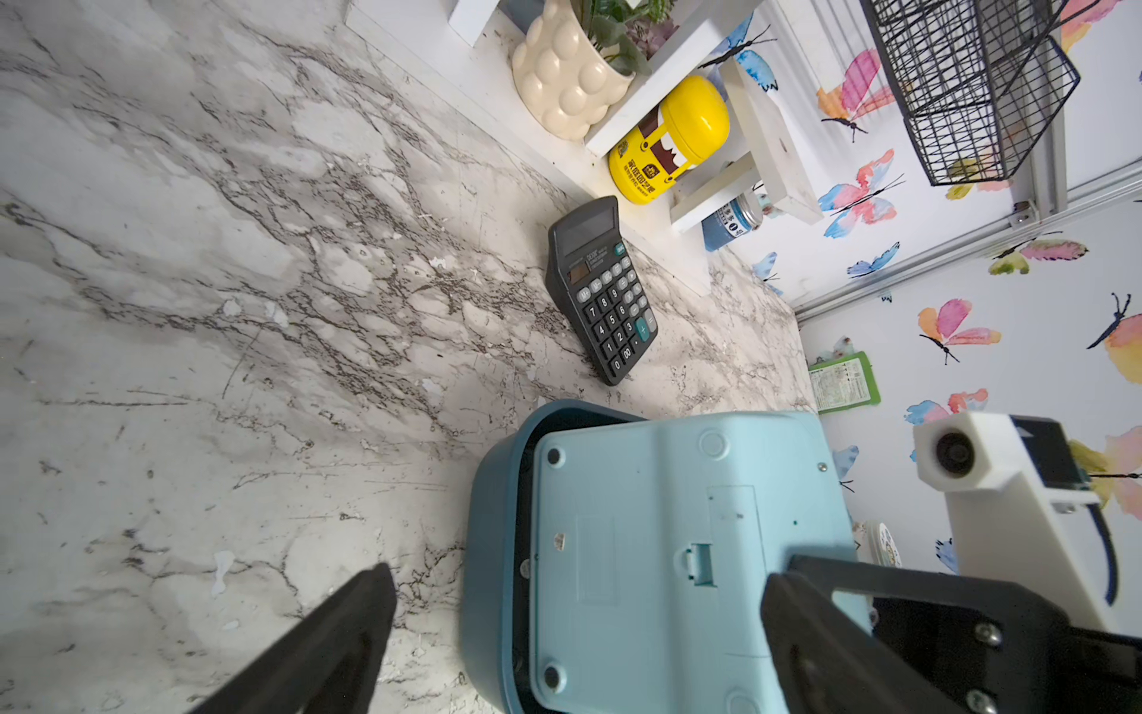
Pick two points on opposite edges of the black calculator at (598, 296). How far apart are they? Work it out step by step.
True size ≈ 14.3 cm
Edges: (571, 212), (625, 375)
Apparent size = √((625 − 571)² + (375 − 212)²) = 172 px
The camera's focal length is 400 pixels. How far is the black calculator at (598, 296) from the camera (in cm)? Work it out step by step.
Depth = focal length × true size ÷ apparent size = 400 × 14.3 ÷ 172 = 33.3 cm
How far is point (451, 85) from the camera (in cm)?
32.6
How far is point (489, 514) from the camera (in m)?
0.212
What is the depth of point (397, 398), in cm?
23.8
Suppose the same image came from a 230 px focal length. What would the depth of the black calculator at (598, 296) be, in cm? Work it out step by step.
Depth = focal length × true size ÷ apparent size = 230 × 14.3 ÷ 172 = 19.1 cm
